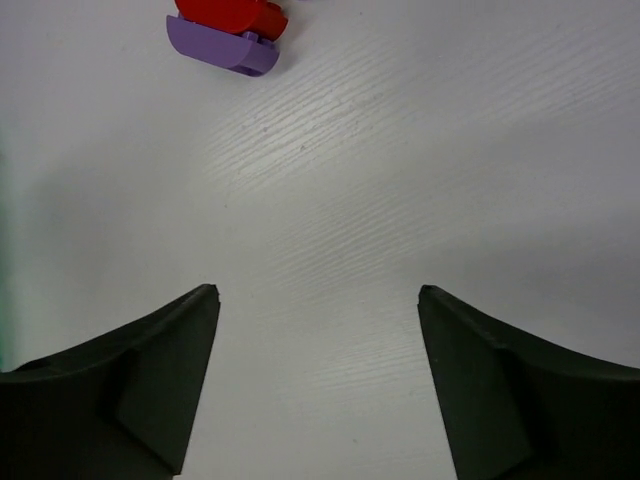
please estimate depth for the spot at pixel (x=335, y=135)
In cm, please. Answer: 24.0 cm or so.
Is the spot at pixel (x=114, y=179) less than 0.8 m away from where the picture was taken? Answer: yep
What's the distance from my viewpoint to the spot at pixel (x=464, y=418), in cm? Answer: Close to 10.4 cm.
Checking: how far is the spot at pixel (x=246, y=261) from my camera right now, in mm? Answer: Roughly 288 mm from the viewpoint.
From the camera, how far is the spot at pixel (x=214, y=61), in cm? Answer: Roughly 22.8 cm from the viewpoint.
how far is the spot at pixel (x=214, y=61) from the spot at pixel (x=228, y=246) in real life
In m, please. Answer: About 0.127 m, straight-line.
